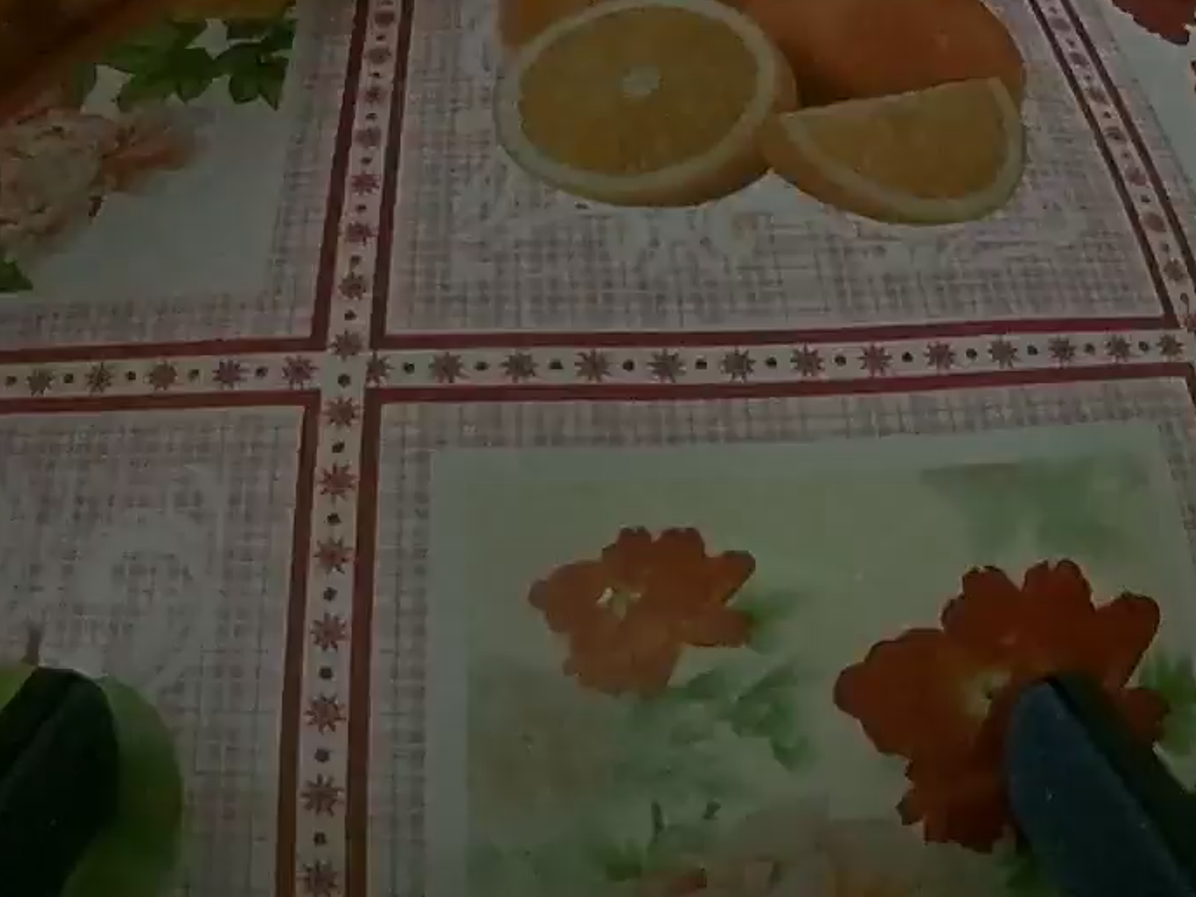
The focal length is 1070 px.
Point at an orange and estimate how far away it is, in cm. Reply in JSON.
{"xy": [646, 101], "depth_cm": 16.0}
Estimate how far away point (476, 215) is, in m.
0.148
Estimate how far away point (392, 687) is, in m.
0.113
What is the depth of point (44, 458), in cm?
12.8
